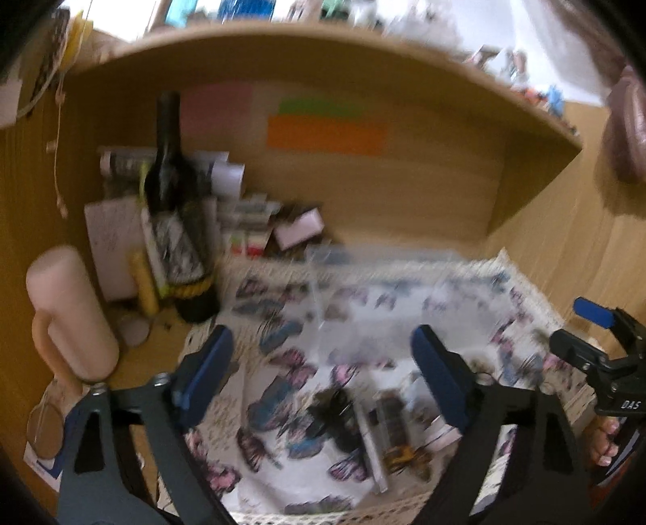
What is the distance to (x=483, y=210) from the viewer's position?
494mm

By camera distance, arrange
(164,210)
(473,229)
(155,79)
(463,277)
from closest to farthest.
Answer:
(164,210)
(155,79)
(463,277)
(473,229)

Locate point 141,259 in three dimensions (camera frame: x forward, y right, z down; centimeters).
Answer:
(26.3, -23.9, -0.2)

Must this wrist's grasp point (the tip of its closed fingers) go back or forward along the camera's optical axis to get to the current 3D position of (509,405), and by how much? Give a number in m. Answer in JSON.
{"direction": "back", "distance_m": 0.081}

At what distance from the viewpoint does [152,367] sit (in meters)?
0.226

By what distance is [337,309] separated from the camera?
35.2cm

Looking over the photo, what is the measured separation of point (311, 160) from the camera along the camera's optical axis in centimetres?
40.5

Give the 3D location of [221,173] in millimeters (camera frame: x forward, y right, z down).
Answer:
(280, -127, -109)

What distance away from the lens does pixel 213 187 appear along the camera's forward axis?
0.291 metres

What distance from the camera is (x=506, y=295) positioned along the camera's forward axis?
1.337ft

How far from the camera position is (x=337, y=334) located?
238 mm

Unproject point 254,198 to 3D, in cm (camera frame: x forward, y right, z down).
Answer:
(37.1, -10.6, -9.7)

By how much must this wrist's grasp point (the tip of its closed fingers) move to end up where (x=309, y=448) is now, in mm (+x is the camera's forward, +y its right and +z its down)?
(44, -12, 132)

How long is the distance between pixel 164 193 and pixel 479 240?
0.646 meters

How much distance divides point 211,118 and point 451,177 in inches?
18.69

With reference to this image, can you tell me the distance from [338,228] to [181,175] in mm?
310

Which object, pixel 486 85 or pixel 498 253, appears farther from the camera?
pixel 498 253

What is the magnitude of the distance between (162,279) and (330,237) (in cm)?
31.2

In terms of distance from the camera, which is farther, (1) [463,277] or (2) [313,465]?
(1) [463,277]

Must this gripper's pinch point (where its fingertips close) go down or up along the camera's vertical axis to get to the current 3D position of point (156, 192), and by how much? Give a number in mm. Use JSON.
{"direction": "up", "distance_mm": 107}

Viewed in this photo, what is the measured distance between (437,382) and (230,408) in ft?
0.650

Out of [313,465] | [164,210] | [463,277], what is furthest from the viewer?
[463,277]

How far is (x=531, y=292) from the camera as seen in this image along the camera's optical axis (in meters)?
0.370

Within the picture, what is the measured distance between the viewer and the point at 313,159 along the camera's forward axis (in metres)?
0.405

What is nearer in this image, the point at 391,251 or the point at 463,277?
the point at 391,251

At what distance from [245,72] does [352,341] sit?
0.393m

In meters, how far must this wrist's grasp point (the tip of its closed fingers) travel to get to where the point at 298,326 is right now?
0.189
